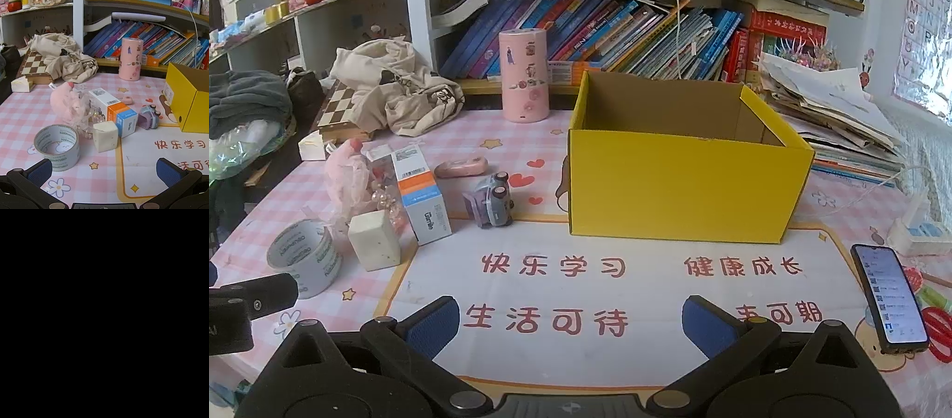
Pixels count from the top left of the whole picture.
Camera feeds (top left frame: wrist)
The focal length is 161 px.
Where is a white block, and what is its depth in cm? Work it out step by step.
Pixel: (105, 136)
Edges: (102, 121), (109, 150)
Apparent size = √((109 − 102)² + (150 − 121)²) = 30 px
Actual size ≈ 5.9 cm
Depth = focal length × actual size ÷ apparent size = 161 × 5.9 ÷ 30 = 31.7 cm
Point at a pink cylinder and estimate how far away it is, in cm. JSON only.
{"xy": [131, 58], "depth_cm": 55.9}
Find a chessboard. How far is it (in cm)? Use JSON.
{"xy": [35, 63], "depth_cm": 54.9}
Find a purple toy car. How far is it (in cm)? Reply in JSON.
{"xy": [148, 115], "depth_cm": 36.5}
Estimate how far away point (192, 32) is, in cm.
63.0
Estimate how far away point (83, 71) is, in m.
0.602
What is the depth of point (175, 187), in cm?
7.2
